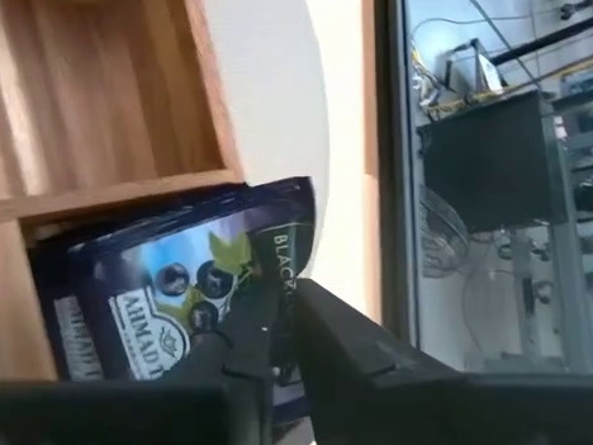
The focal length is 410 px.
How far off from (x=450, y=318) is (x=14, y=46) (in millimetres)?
2320

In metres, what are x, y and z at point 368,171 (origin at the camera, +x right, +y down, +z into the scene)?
(0.048, -0.035, 0.291)

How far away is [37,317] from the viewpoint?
3.29 inches

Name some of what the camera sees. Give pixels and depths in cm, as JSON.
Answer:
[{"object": "dark navy tea packet", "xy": [169, 303], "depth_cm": 9.9}]

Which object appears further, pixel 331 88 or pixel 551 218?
pixel 551 218

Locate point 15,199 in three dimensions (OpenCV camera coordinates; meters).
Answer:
(-0.061, -0.005, 0.083)

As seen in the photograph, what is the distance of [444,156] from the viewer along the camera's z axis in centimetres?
222.4

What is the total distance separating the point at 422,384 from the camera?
2.05 inches

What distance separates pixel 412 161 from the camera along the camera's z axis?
12.00 inches

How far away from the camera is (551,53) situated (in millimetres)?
2982

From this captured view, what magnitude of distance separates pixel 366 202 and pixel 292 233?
0.18 m

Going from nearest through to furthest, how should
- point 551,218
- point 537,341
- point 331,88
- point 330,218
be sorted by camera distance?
point 330,218, point 331,88, point 551,218, point 537,341

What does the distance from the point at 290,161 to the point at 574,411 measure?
200 mm

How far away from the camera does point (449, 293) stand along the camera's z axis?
223.8 centimetres

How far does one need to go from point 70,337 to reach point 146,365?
19mm

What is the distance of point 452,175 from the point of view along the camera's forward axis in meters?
2.19

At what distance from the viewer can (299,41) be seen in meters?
0.25

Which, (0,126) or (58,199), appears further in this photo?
(0,126)
